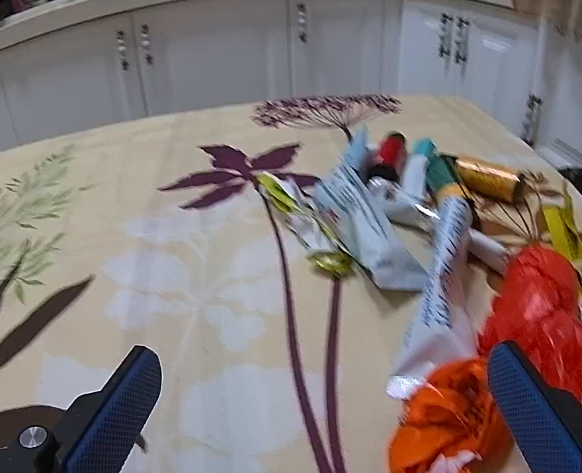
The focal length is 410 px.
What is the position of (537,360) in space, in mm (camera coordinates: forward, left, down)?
(131, -94, 48)

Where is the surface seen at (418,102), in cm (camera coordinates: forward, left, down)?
(44.7, -15.0, -16.0)

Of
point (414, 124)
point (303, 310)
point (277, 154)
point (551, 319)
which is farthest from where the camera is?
point (414, 124)

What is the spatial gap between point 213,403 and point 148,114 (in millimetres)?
1111

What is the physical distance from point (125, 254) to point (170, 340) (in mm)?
86

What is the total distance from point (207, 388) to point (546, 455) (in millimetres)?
142

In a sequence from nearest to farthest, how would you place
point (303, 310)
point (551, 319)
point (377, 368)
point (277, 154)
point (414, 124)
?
point (551, 319) < point (377, 368) < point (303, 310) < point (277, 154) < point (414, 124)

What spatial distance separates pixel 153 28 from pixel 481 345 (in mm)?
1118

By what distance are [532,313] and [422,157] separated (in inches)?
7.57

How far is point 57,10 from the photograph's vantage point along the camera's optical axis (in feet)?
2.76

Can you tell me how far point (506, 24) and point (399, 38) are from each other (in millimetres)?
503

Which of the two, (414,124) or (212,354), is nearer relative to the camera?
(212,354)

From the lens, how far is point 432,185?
0.27 metres

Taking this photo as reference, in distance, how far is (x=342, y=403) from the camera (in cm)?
16.3

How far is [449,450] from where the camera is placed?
0.383ft

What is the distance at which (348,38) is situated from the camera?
1.11m

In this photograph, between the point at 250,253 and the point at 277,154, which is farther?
the point at 277,154

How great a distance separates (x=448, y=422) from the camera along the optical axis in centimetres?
12.2

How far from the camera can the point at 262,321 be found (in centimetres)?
20.4

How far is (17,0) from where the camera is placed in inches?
46.11

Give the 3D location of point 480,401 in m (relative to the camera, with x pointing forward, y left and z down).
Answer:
(0.126, -0.067, 0.060)

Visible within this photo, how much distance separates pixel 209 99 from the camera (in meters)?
1.14

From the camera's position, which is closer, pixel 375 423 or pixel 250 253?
pixel 375 423
